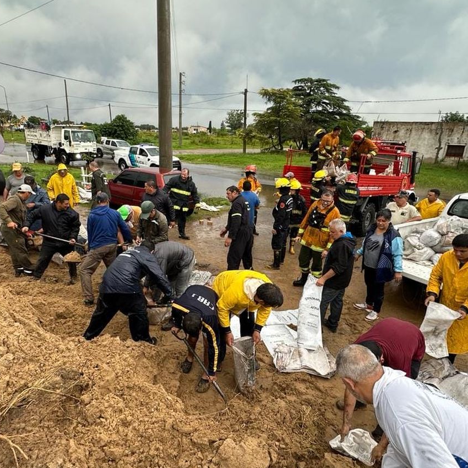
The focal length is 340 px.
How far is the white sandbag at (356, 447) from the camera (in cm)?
252.3
